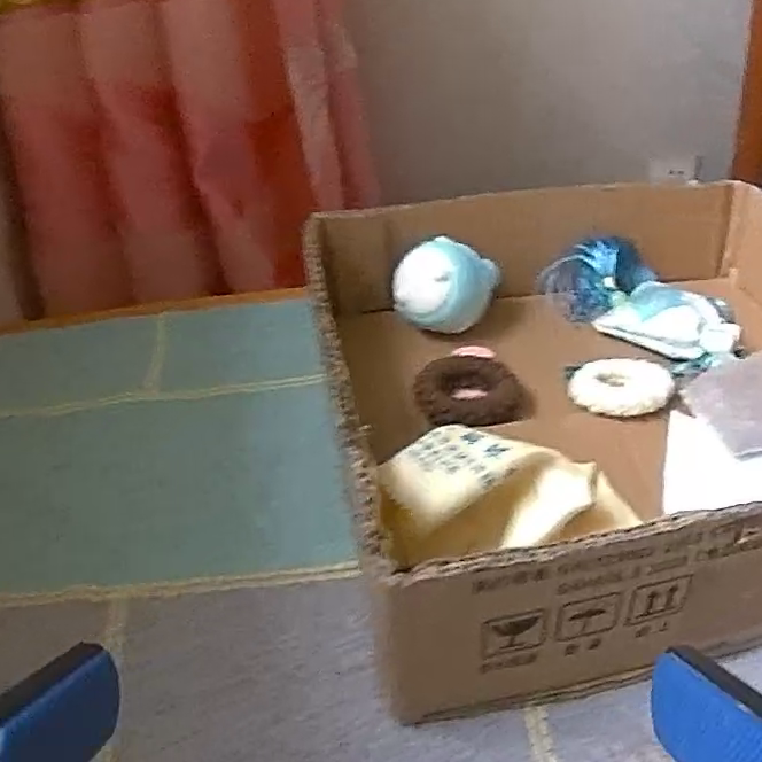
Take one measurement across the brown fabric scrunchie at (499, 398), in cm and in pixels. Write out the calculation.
Real size ~ 4.9 cm
Edges: (413, 390), (523, 390)
Size in the image = 523 - 413 = 110 px
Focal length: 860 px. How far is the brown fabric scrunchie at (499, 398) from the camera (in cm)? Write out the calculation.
Depth = focal length * real size / size in the image = 860 * 4.9 / 110 = 38.3 cm
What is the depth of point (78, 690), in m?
0.12
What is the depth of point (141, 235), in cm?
69.9
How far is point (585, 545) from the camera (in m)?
0.23
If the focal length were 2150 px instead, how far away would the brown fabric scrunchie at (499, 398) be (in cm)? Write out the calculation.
Depth = focal length * real size / size in the image = 2150 * 4.9 / 110 = 95.8 cm
